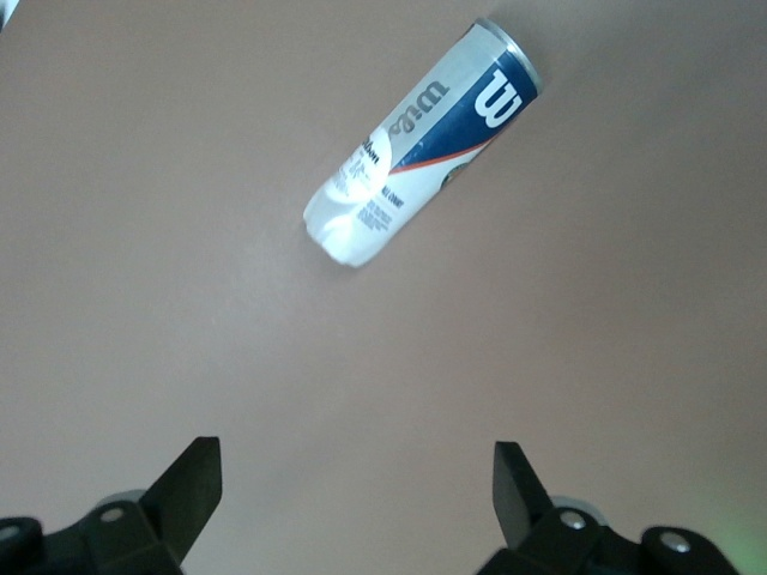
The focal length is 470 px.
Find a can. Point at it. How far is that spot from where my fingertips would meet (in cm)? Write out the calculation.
Where the fingertips would meet: pixel (358, 468), depth ≈ 16.4 cm
Can: pixel (483, 83), depth ≈ 33.3 cm
Forward = object depth - fingertip depth = 33.3 - 16.4 = 16.9 cm
Right of the fingertips ≈ 8.0 cm
Down from the fingertips ≈ -21.3 cm
Distance = sqrt(forward^2 + right^2 + down^2) = sqrt(16.9^2 + 8.0^2 + (-21.3)^2) = 28.3 cm
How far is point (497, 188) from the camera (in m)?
0.43
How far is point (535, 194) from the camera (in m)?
0.42
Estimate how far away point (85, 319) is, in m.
0.51
